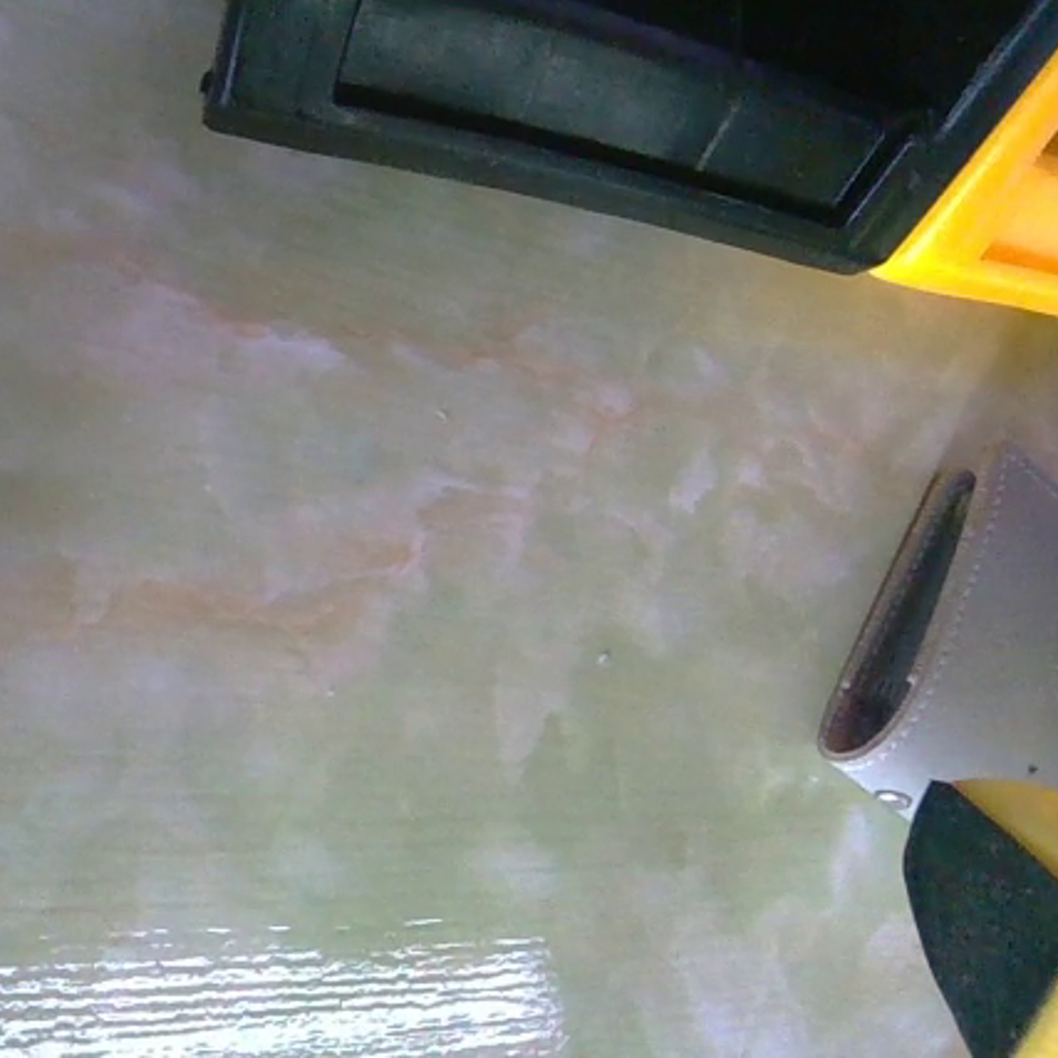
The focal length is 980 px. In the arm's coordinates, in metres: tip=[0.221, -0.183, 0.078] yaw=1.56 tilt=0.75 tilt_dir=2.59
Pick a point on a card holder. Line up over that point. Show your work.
Card holder: pixel (1014, 615)
Spot straight below the gripper: (263, 692)
Error right in the image ≈ 0.149 m
Error up in the image ≈ 0.012 m
Image right, in the arm's axes = (cos(yaw), sin(yaw)) = (cos(1.56), sin(1.56)) = (0.011, 1.000)
Image up, in the arm's axes = (-sin(yaw), cos(yaw)) = (-1.000, 0.011)
Move = error right × image right + error up × image up = 0.149 × (0.011, 1.000) + 0.012 × (-1.000, 0.011) = (-0.010, 0.149) m
Target = tip + move = (0.221, -0.183) + (-0.010, 0.149) = (0.211, -0.034) m
Length of the move = √((-0.010)² + 0.149²) = 0.149 m
Already lined up (within 0.02 m)? 0.149 ≥ 0.02, so no
